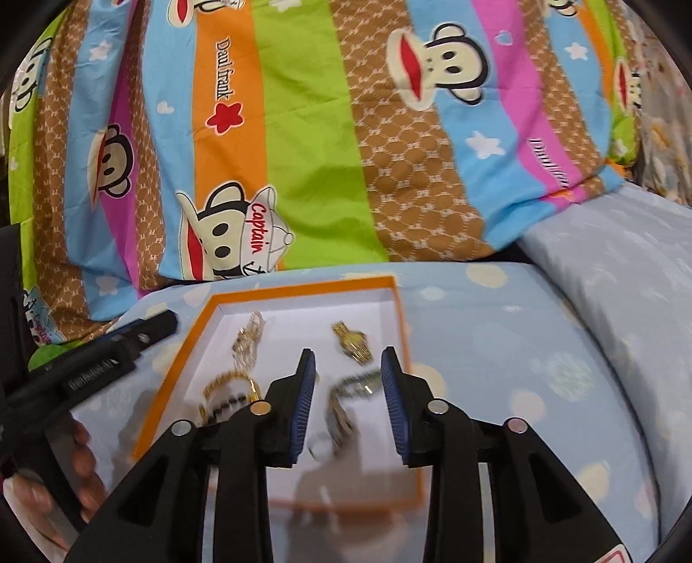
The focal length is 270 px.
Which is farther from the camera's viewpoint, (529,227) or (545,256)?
(529,227)

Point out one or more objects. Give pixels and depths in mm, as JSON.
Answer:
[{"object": "silver watch", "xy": [346, 389], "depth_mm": 193}]

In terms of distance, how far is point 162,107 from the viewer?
31.8 cm

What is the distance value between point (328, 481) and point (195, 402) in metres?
0.140

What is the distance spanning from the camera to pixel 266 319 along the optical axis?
0.278 meters

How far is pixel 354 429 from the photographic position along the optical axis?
17.2 centimetres

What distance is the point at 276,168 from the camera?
1.225ft

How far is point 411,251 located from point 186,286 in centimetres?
34.3

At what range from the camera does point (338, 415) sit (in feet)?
0.582

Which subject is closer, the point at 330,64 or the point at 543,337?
the point at 543,337

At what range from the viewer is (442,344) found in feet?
0.722

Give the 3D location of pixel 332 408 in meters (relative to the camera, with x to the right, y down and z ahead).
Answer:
(-0.011, 0.086, 0.184)

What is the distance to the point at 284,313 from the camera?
281 mm

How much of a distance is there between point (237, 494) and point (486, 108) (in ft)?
1.765

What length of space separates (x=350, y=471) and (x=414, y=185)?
35.6 centimetres

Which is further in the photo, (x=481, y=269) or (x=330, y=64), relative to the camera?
(x=330, y=64)

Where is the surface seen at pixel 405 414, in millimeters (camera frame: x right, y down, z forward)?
(18, 38, 76)

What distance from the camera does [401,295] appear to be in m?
0.281
